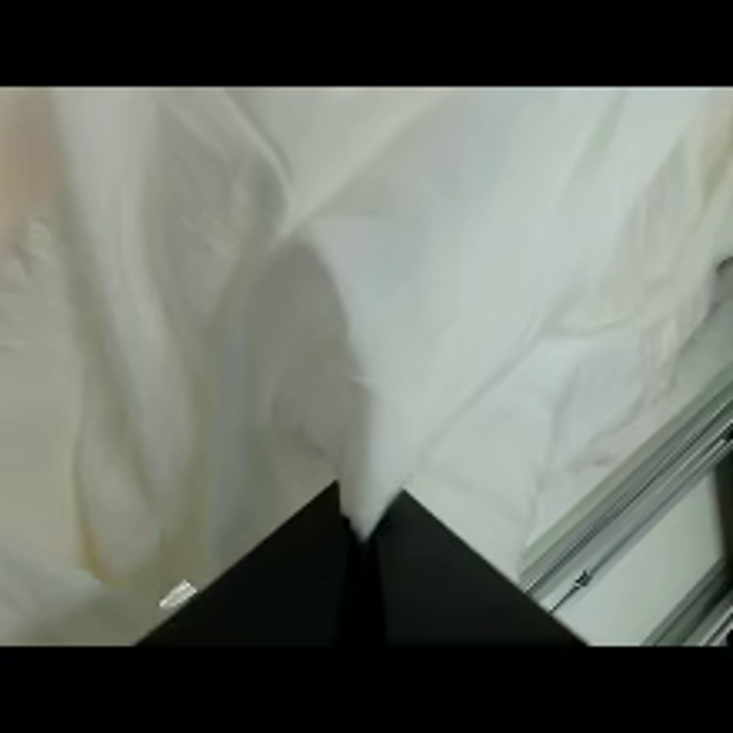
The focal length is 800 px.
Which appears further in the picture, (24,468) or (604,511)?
(604,511)

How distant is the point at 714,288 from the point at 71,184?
12.95 inches

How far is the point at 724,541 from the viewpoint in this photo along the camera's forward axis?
1.615 feet

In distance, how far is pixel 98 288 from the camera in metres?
0.223

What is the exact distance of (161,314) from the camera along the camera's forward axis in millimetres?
239

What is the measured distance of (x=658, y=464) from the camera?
16.78 inches

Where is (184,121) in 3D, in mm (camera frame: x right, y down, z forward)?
(-52, -70, 229)

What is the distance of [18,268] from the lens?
211 mm

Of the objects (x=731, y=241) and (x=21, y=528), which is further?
(x=731, y=241)

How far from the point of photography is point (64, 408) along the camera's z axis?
0.229 metres

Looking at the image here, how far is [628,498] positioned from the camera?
41.6 cm

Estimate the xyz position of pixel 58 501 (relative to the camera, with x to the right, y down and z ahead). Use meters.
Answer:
(-0.091, 0.040, 0.233)

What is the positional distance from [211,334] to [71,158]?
0.218ft

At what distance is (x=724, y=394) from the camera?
1.481ft

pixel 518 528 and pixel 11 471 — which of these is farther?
pixel 518 528

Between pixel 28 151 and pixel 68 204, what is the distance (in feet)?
0.054

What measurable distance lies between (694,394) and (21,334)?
1.138 feet

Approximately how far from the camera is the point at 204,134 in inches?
9.17

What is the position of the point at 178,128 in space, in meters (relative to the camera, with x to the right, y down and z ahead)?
(-0.054, -0.068, 0.228)

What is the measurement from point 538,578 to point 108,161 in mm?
276
